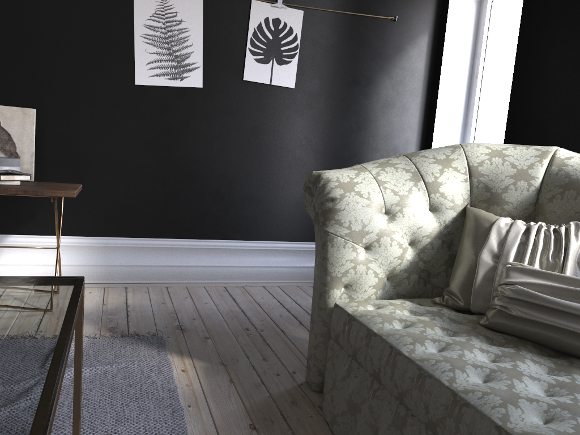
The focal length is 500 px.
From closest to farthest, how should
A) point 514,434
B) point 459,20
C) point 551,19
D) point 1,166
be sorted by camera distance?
point 514,434 → point 1,166 → point 551,19 → point 459,20

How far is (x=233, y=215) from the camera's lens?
3842mm

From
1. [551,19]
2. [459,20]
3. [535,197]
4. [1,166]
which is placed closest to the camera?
[535,197]

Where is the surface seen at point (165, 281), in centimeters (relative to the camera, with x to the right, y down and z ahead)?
(-92, 40, 371)

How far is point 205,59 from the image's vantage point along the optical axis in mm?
3598

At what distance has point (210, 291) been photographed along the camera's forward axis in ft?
11.8

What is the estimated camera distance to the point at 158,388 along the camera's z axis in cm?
206

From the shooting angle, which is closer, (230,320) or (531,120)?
(230,320)

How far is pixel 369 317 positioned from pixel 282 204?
221 centimetres

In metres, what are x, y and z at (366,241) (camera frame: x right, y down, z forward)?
(0.32, 0.06, 2.12)

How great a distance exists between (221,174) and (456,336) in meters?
2.45

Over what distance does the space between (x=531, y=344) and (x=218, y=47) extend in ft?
9.54

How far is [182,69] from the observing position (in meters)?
3.56

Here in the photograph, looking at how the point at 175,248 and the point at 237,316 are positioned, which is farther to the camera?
the point at 175,248

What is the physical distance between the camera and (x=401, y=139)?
4205mm

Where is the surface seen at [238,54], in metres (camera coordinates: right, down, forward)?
(-0.38, -1.27, 3.67)

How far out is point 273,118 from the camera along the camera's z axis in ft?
12.5

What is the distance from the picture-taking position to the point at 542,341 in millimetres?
1593

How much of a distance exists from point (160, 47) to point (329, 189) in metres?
2.04

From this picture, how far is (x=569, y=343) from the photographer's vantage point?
1.52 metres

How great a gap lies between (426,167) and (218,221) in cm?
196

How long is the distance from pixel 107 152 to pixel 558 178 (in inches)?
109

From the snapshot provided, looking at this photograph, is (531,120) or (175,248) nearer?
(531,120)
